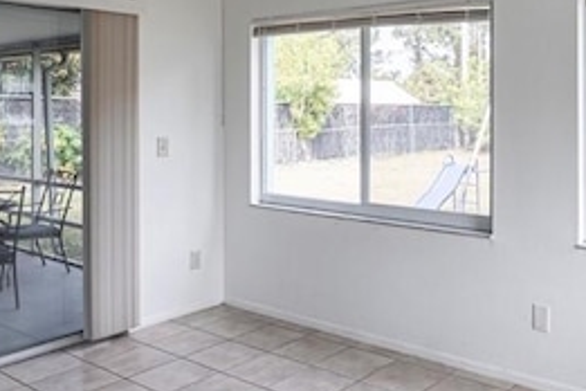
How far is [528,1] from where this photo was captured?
2935 millimetres

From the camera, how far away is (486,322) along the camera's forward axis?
131 inches

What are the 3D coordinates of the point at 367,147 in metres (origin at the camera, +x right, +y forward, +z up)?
(0.48, 3.92, 0.31)

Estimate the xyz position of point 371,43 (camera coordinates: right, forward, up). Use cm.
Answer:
(49, 380, 94)

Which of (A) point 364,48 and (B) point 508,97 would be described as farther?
(A) point 364,48

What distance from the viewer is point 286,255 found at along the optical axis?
435cm

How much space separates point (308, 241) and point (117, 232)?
1152mm

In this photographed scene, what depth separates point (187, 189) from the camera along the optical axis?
180 inches

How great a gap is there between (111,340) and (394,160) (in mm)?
2026

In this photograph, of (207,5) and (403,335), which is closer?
(403,335)

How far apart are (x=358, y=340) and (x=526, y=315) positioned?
1139 millimetres

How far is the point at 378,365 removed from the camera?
361 cm

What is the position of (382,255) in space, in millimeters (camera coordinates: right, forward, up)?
(550, 3775, -337)

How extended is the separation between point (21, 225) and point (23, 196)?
18 cm

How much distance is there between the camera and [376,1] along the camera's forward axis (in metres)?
3.62

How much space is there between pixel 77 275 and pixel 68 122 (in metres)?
0.92

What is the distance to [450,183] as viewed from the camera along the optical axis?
3.51 meters

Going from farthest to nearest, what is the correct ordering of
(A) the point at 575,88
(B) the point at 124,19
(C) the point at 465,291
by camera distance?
1. (B) the point at 124,19
2. (C) the point at 465,291
3. (A) the point at 575,88

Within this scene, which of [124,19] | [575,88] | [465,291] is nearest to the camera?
[575,88]

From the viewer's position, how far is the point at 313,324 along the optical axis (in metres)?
4.24

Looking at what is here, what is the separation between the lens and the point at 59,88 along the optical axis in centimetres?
398

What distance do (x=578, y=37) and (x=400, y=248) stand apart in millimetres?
1553
